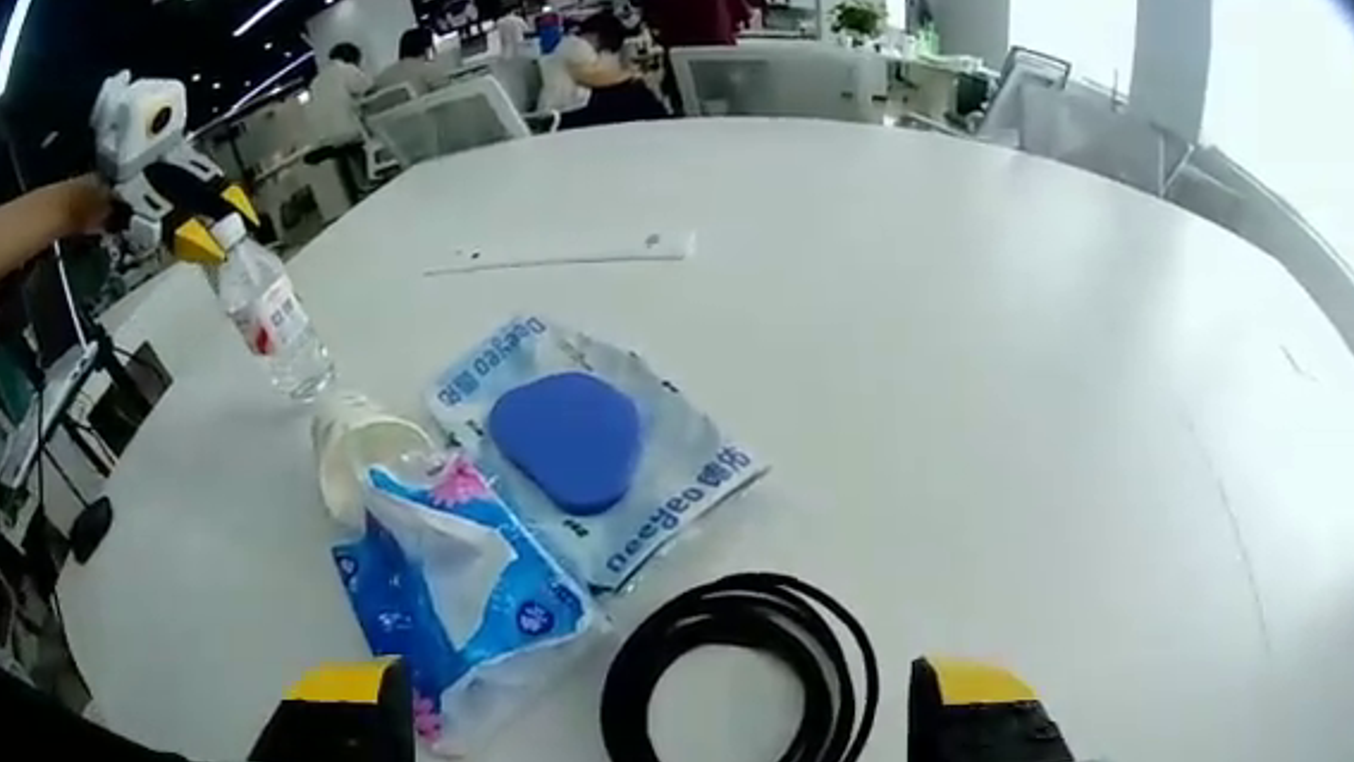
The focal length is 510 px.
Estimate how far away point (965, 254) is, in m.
0.42
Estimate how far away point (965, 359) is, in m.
0.32
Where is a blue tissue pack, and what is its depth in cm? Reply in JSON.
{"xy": [459, 591], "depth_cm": 18.3}
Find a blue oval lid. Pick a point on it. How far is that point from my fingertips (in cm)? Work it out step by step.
Where the fingertips would meet: pixel (689, 650), depth ≈ 12.8 cm
Blue oval lid: pixel (588, 445), depth ≈ 28.3 cm
Ahead = object depth - fingertip depth = 28.3 - 12.8 = 15.5 cm
Right of the fingertips ≈ -4.4 cm
Down from the fingertips ≈ -5.4 cm
Total distance = √(ahead² + right² + down²) = √(15.5² + (-4.4)² + (-5.4)²) = 17.0 cm
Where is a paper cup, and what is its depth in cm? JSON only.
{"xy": [364, 450], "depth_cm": 25.1}
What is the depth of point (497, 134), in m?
0.96
